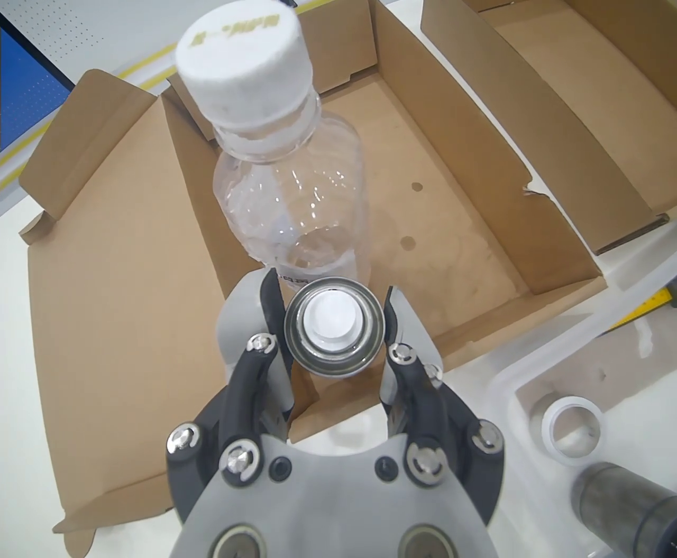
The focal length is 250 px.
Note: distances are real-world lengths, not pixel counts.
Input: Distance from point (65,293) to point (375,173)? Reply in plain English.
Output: roughly 33.7 cm
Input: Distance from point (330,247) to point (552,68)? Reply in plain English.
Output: roughly 35.9 cm
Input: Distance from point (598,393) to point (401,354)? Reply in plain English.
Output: roughly 20.8 cm
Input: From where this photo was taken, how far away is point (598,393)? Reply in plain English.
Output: Depth: 17.9 cm.
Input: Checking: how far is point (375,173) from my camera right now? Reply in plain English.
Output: Approximately 24.3 cm.
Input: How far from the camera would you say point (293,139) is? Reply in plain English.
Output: Somewhere near 6.6 cm.
